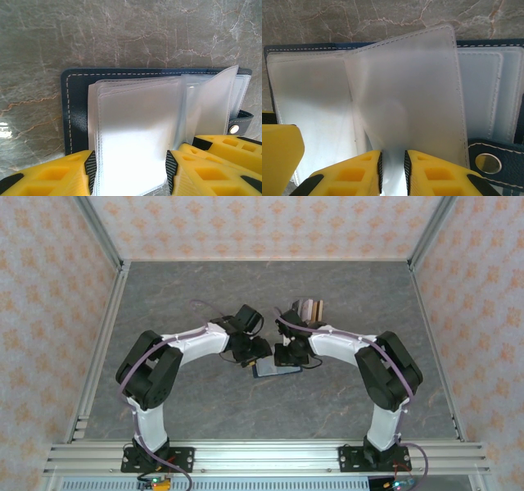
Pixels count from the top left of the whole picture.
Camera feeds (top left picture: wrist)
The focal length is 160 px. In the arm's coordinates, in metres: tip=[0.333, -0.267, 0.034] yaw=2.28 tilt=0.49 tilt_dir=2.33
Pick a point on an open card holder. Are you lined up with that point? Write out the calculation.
Open card holder: at (75, 106)
Spot straight below the gripper: (121, 143)
Error right in the picture ~ -0.022 m
Error up in the picture ~ 0.031 m
Picture right, in the arm's axes = (cos(yaw), sin(yaw)) = (cos(2.28), sin(2.28)) = (-0.651, 0.759)
Picture up, in the arm's axes = (-sin(yaw), cos(yaw)) = (-0.759, -0.651)
Move = error right * picture right + error up * picture up = -0.022 * (-0.651, 0.759) + 0.031 * (-0.759, -0.651) = (-0.009, -0.037) m
New position = tip + move = (0.333, -0.267) + (-0.009, -0.037) = (0.324, -0.304) m
Length of the move = sqrt((-0.009)**2 + (-0.037)**2) = 0.038 m
Lined up (within 0.02 m)? 0.038 >= 0.02, so no
